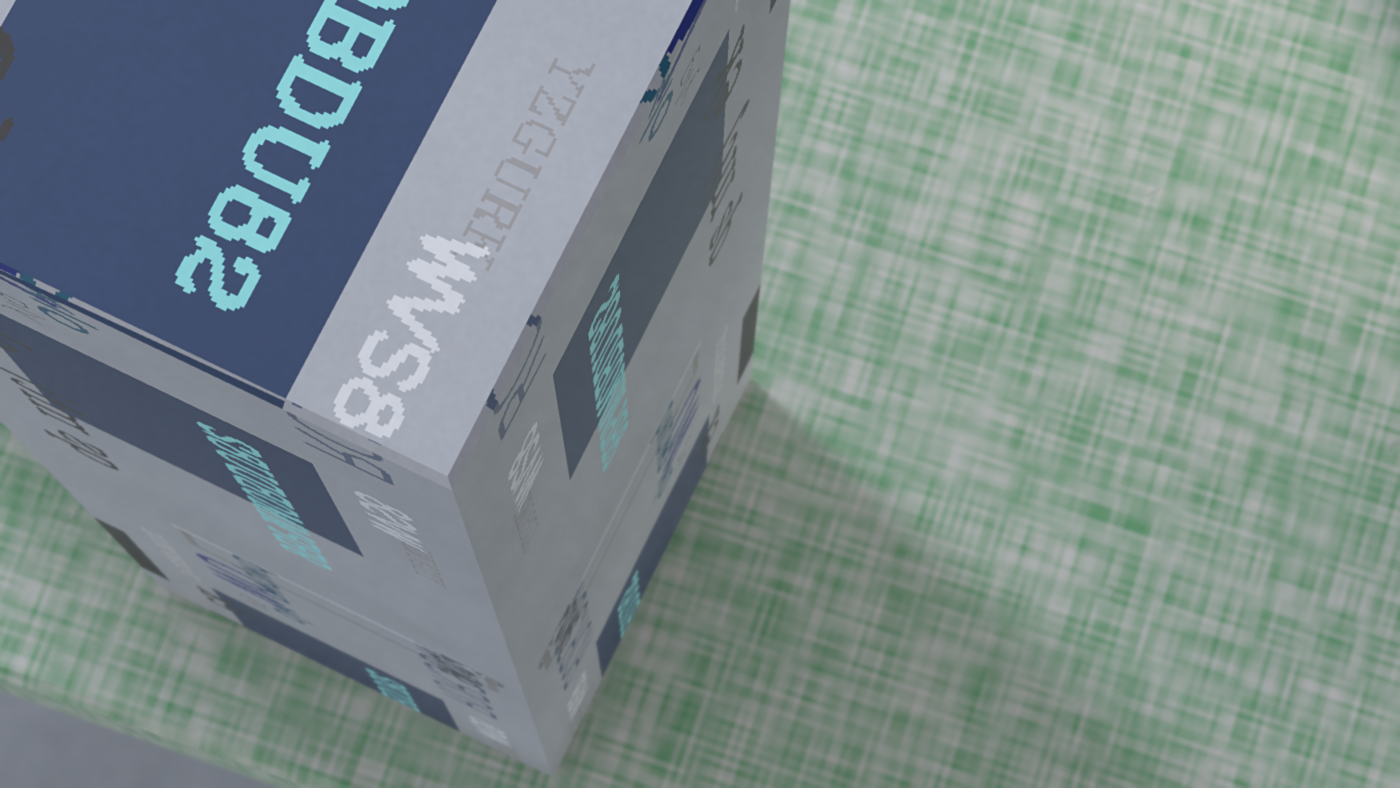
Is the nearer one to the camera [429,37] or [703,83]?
[429,37]

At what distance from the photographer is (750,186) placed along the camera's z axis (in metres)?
0.36

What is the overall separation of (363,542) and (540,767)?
0.515ft

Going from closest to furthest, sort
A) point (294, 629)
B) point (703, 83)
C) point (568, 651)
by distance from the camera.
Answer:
point (703, 83) < point (568, 651) < point (294, 629)

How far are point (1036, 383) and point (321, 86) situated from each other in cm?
24.1

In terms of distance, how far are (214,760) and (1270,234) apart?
0.19 meters

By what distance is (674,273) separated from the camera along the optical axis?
1.088 ft

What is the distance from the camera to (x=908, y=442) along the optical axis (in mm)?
483

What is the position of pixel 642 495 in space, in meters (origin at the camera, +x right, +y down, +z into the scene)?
(-0.008, 0.014, 0.406)

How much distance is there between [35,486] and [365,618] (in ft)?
0.39

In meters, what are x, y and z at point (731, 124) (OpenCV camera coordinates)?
(0.003, -0.029, 0.321)

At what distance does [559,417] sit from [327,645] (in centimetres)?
15.2

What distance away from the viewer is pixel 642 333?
1.078 ft

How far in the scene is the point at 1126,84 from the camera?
19.60 inches

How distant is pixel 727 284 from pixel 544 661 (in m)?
0.05

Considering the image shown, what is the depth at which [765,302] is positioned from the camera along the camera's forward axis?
0.49 m

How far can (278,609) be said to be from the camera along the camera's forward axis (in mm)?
422

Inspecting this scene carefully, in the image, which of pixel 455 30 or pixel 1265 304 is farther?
pixel 1265 304

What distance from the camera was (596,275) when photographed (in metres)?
0.28

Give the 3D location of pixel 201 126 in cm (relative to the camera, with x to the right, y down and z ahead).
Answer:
(-4.3, -2.3, 26.1)

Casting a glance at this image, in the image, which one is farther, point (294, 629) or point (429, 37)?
point (294, 629)

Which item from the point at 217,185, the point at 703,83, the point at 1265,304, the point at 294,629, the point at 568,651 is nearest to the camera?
the point at 217,185

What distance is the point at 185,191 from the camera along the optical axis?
0.26 meters
